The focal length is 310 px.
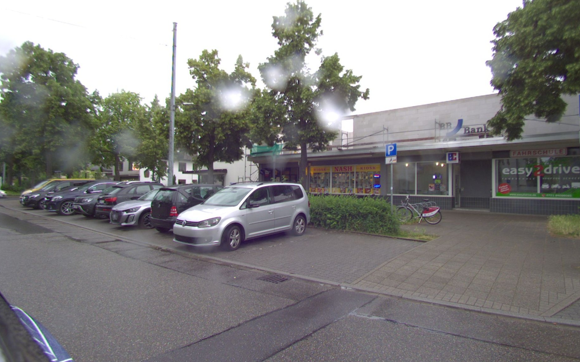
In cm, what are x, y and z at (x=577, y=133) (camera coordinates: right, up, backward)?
(1269, 206, -1383)

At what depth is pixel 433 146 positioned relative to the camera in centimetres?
1767

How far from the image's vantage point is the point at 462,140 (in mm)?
16743

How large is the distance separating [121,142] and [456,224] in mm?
32640

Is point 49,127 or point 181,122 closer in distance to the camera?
point 181,122

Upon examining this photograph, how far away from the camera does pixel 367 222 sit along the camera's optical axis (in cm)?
1011

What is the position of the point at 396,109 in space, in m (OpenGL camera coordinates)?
(6.84, 4.50, -20.23)

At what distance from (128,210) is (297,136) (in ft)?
29.8

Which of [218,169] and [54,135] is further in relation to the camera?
[218,169]

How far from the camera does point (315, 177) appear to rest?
25140 mm

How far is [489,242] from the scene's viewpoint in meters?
8.47

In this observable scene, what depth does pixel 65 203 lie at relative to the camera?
15710 mm

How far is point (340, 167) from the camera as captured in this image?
76.6 ft

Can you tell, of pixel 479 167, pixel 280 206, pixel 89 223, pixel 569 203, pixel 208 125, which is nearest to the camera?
pixel 280 206

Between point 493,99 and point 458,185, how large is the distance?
5176 millimetres

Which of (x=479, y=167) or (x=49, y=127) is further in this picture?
(x=49, y=127)

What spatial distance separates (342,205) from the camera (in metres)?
10.6

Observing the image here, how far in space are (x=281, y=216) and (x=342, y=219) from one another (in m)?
2.65

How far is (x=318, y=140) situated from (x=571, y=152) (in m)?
12.1

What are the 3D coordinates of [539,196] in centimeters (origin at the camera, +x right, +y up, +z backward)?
(1260, -78, -1590)

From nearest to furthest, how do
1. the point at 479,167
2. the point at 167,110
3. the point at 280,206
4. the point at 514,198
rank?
1. the point at 280,206
2. the point at 514,198
3. the point at 479,167
4. the point at 167,110

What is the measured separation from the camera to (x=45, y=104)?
25.7m

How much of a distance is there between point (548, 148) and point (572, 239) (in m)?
9.08
